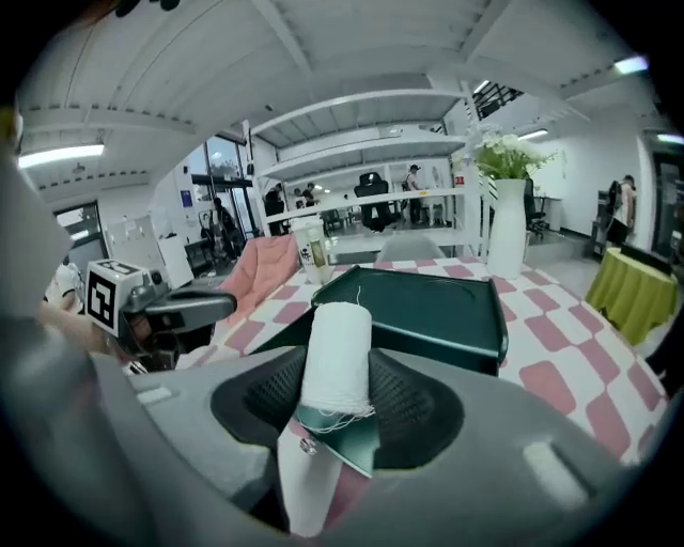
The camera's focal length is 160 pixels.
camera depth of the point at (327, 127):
134 centimeters.
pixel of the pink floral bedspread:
Not in frame.
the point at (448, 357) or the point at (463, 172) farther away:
The point at (463, 172).
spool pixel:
(335, 358)
